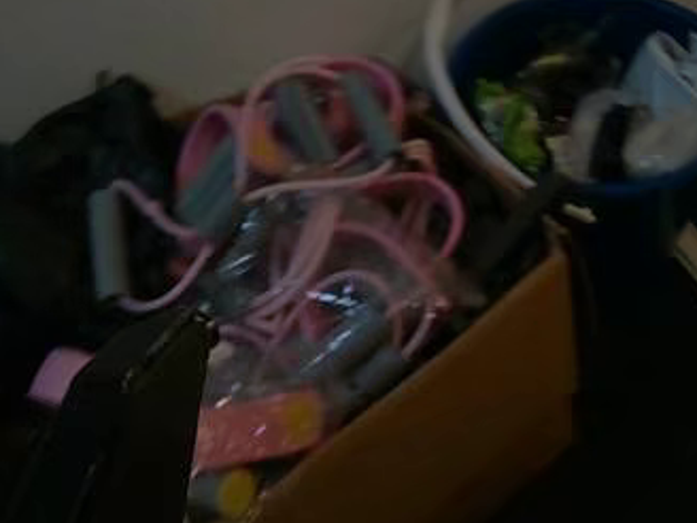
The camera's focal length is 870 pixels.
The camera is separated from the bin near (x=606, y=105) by 34.3 inches.
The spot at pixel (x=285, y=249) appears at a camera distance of 29.4 inches.
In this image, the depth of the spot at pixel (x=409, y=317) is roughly 27.1 inches.
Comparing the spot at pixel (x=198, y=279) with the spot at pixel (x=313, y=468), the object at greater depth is the spot at pixel (x=198, y=279).
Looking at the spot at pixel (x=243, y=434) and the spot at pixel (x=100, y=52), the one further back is the spot at pixel (x=100, y=52).
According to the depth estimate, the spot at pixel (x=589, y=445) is 37.5 inches from the camera.
